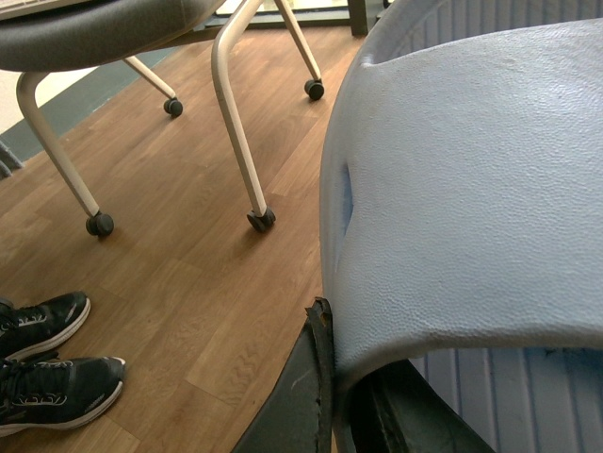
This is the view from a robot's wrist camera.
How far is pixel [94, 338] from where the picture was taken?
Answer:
70.5 centimeters
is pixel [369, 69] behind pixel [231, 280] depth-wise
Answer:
No
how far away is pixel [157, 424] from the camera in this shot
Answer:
57.0 centimeters
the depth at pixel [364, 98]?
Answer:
9.7 centimeters
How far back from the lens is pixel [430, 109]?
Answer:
7.8 centimeters
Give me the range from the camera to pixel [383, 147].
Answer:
8.0 centimeters
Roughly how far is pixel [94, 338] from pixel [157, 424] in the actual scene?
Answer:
23.6 centimeters
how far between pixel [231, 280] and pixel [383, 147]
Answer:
65.6 centimeters
